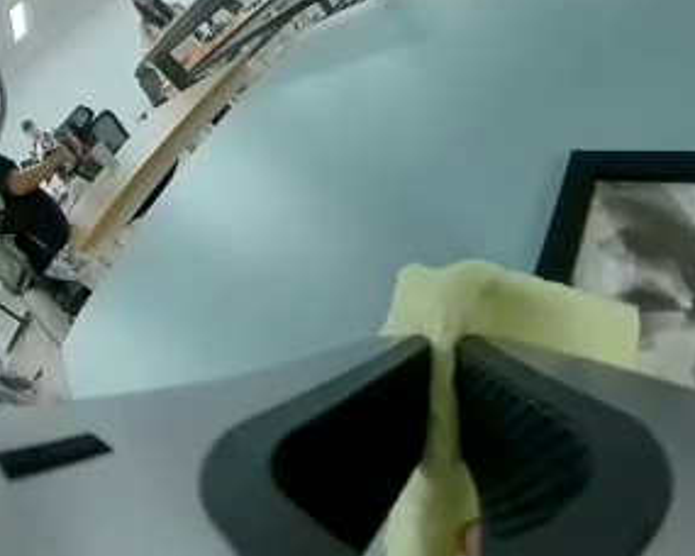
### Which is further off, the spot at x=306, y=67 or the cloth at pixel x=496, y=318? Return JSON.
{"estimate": "spot at x=306, y=67"}

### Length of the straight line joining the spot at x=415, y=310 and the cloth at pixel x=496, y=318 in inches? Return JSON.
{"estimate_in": 1.0}

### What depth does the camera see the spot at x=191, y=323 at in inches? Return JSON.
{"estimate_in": 12.2}

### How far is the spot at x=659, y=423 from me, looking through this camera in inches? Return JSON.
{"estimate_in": 2.1}

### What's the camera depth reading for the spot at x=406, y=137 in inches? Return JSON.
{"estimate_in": 10.0}

